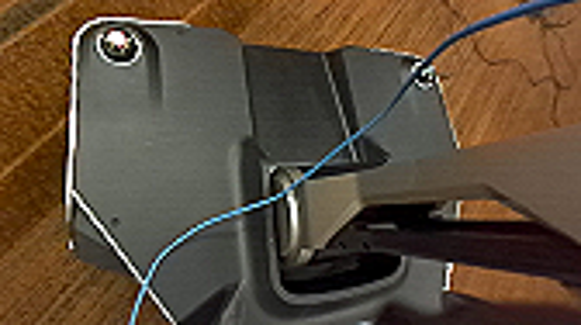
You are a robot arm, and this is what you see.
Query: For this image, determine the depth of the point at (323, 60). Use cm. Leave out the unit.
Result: 60.2
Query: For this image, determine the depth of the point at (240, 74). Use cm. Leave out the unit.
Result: 46.8
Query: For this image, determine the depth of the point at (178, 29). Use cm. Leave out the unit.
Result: 45.5
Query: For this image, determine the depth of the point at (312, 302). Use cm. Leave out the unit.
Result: 39.2
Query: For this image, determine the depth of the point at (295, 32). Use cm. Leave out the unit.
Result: 87.0
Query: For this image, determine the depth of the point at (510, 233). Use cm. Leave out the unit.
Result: 19.5
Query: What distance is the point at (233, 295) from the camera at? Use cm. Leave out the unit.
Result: 11.3
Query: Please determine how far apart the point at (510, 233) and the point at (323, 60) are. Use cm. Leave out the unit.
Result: 47.9
